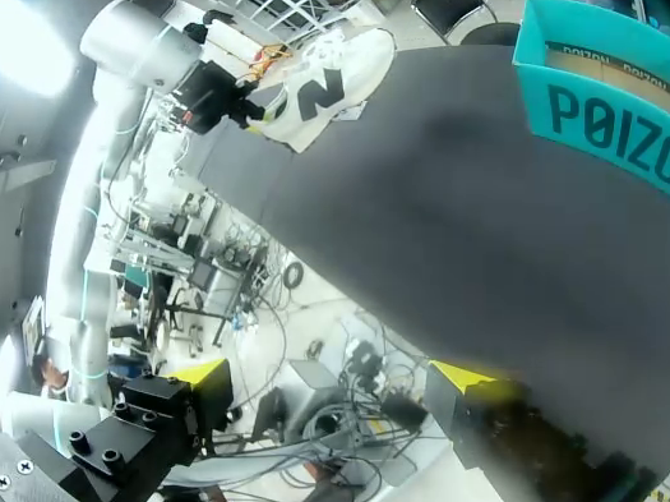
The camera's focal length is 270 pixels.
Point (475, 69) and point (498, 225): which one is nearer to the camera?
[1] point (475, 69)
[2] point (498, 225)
2
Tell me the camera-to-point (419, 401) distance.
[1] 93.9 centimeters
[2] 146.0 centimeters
1
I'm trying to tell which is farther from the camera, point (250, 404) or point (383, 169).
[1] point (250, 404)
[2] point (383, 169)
1
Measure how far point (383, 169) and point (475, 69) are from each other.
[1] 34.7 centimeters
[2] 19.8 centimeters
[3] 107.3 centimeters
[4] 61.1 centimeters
1
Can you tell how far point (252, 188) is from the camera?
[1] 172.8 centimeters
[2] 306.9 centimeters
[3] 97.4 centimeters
3
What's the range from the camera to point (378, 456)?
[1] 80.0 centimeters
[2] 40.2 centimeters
1
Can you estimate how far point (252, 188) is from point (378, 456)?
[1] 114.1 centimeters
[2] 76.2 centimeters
1
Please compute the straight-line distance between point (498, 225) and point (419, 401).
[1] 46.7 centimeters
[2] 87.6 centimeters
2
